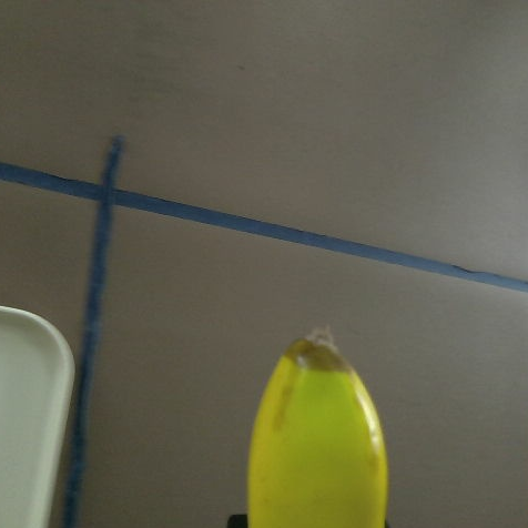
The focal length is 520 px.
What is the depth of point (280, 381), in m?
0.132
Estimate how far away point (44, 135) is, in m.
0.311
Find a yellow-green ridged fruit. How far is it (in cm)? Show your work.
Pixel: (317, 474)
Endpoints: (253, 431), (381, 431)
Size in pixels = 381 - 253 = 128 px
Physical size ≈ 3.2 cm
Depth = focal length × physical size / size in pixels = 520 × 3.2 / 128 = 13.0 cm
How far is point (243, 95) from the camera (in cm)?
36.7
